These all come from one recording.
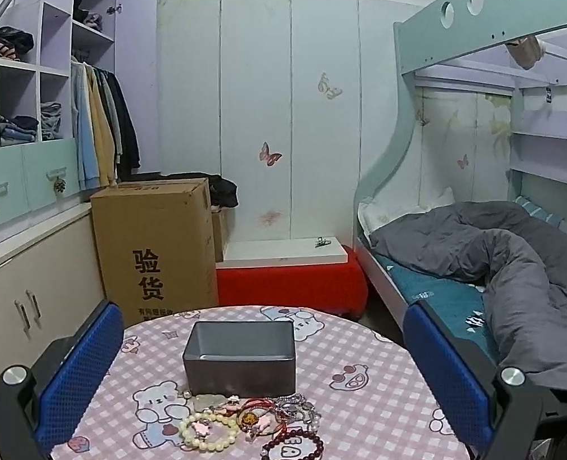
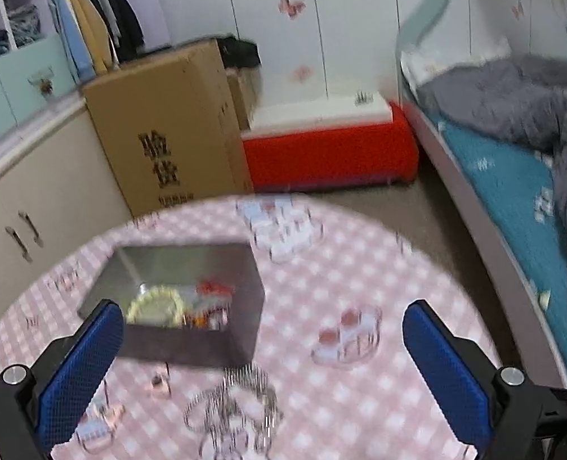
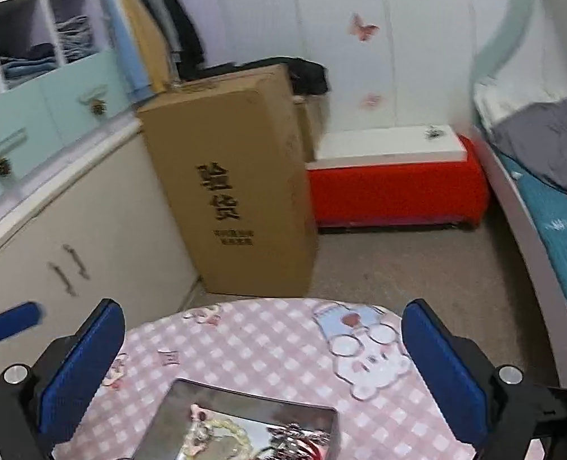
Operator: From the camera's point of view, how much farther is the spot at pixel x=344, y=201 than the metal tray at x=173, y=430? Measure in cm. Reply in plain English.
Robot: by 119.5 cm
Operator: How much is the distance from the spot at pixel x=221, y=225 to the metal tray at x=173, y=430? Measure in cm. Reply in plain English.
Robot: Roughly 99.2 cm.
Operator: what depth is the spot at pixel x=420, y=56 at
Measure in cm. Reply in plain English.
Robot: Depth: 133.1 cm.
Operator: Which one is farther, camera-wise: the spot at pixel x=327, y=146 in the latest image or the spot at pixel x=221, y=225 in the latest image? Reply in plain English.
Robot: The spot at pixel x=327, y=146 in the latest image is the more distant one.
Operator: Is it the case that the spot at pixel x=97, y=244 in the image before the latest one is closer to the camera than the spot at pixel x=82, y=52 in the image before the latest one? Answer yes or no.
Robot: Yes.
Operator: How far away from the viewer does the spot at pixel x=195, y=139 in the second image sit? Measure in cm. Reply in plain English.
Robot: Approximately 110.8 cm.
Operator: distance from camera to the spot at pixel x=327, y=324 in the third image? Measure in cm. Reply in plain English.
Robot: Estimated at 37.3 cm.
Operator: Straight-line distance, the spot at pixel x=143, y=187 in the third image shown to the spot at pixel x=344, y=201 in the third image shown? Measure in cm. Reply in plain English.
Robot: Close to 81.2 cm.
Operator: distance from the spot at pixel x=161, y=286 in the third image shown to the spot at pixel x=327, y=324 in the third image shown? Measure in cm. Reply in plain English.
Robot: About 96.5 cm apart.
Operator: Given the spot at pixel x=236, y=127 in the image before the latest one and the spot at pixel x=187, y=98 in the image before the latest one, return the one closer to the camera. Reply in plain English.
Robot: Looks like the spot at pixel x=187, y=98 in the image before the latest one.
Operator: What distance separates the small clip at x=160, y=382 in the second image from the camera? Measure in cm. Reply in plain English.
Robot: About 26.7 cm.
